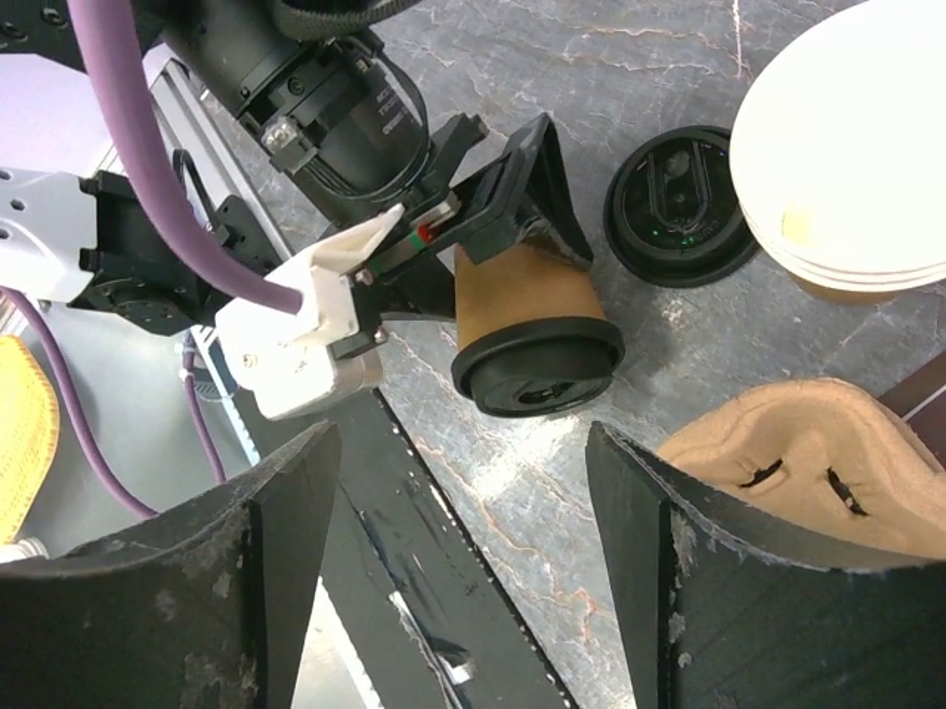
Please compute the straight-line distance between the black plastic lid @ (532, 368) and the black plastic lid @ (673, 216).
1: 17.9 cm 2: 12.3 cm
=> 2
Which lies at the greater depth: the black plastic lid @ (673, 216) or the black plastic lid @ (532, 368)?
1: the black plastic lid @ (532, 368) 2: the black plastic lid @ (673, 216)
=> 2
